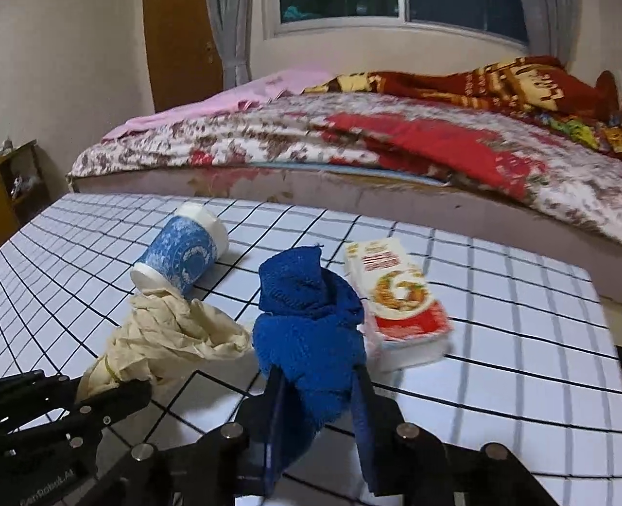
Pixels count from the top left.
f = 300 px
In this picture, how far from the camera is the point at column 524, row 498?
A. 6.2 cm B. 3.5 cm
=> B
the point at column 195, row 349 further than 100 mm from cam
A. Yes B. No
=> A
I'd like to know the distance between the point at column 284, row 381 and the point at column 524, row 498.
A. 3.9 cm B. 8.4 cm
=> B
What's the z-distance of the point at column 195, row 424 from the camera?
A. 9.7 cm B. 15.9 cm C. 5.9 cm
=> B
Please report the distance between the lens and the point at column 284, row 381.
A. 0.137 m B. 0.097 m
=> B
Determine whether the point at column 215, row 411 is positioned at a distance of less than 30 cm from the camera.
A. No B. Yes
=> B
